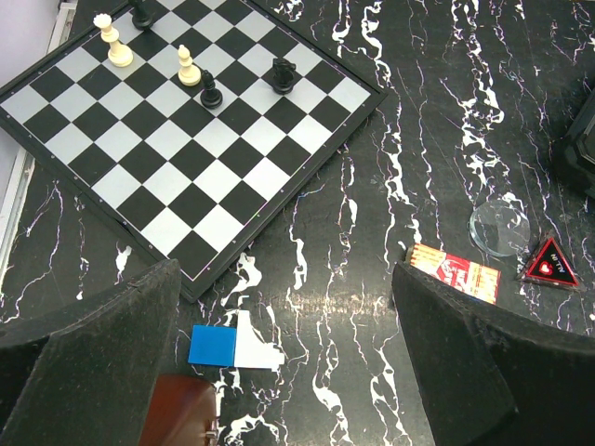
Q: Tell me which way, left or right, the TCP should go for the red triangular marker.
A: Right.
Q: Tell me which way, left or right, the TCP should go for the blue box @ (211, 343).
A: Left.
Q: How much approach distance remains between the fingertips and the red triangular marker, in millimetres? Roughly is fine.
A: 131 millimetres.
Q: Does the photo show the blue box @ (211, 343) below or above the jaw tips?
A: Below.
